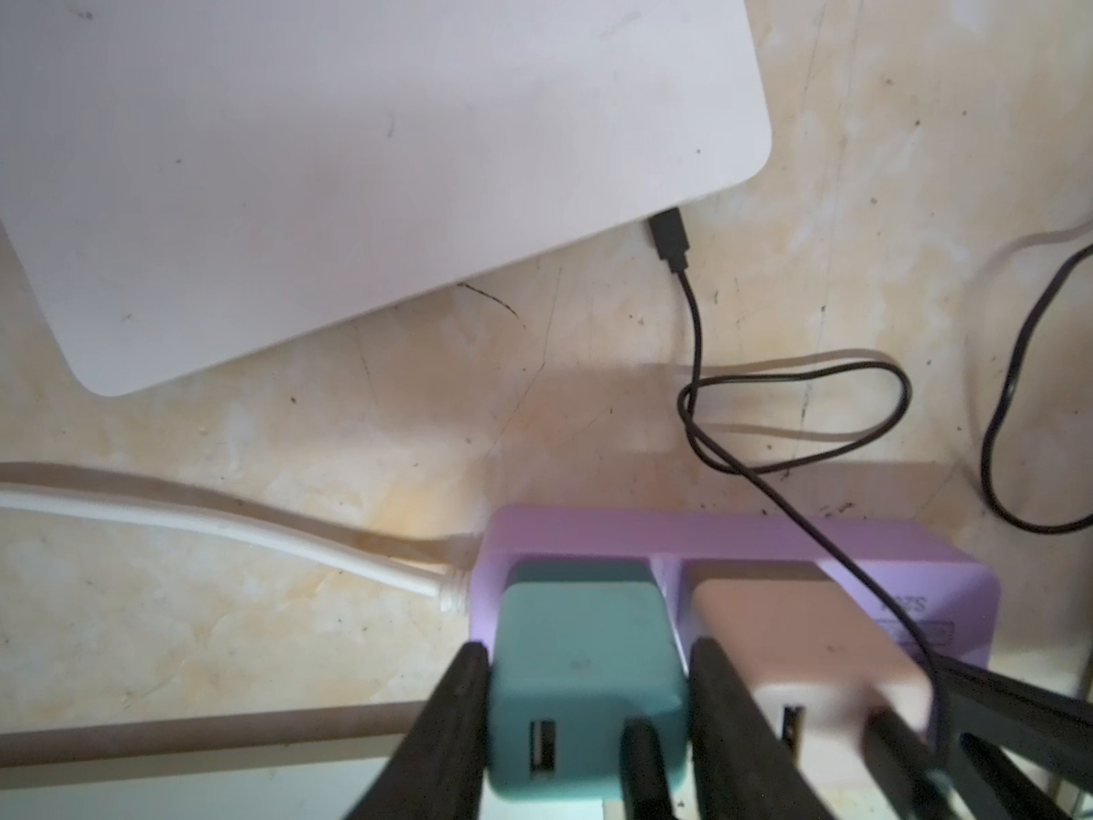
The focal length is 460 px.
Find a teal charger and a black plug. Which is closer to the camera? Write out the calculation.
Teal charger: pixel (585, 653), depth ≈ 9.2 cm
Black plug: pixel (667, 223), depth ≈ 13.7 cm
Comparison: 9.2 < 13.7
Closer to the camera: teal charger
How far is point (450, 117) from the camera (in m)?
0.124
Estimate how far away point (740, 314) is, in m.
0.150
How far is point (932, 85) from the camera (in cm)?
14.2
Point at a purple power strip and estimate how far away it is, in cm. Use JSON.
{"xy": [945, 588], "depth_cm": 13.5}
